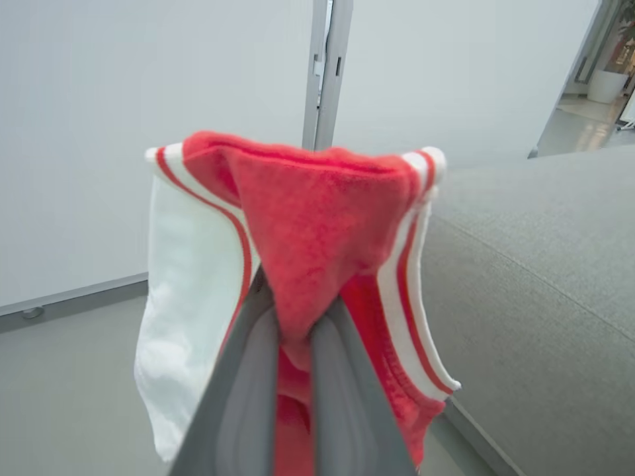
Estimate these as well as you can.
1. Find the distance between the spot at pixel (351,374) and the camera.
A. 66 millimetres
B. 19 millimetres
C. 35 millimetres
A
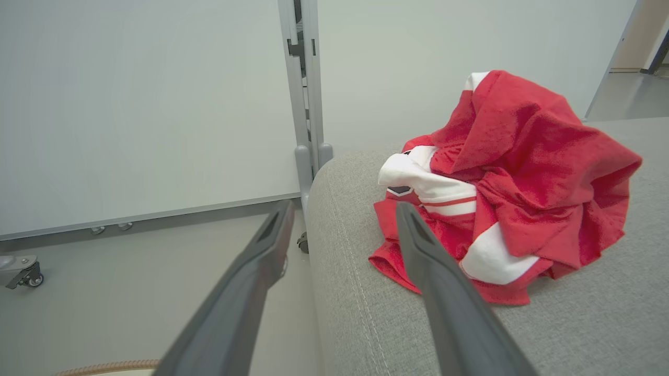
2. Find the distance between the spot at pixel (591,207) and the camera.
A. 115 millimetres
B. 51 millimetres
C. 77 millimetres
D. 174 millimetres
D
